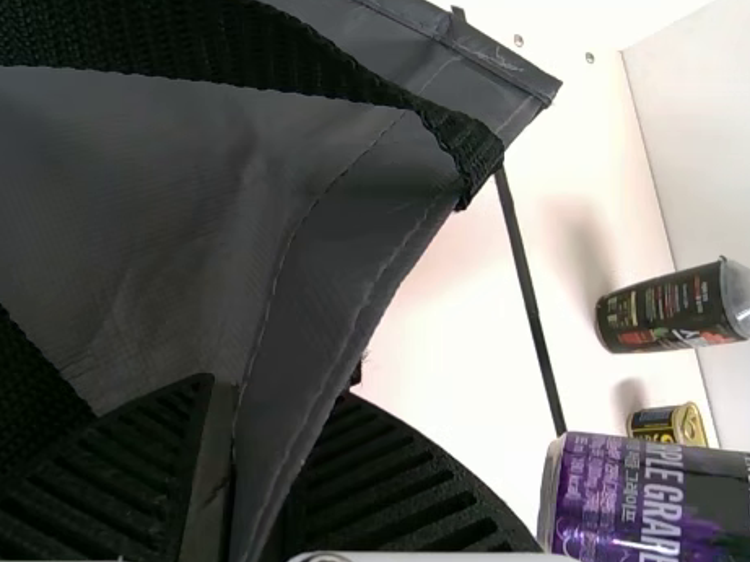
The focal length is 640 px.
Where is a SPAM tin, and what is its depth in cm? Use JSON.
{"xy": [667, 425], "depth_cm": 61.0}
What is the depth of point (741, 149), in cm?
67.8
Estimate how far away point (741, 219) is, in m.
0.687
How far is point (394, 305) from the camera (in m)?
0.471
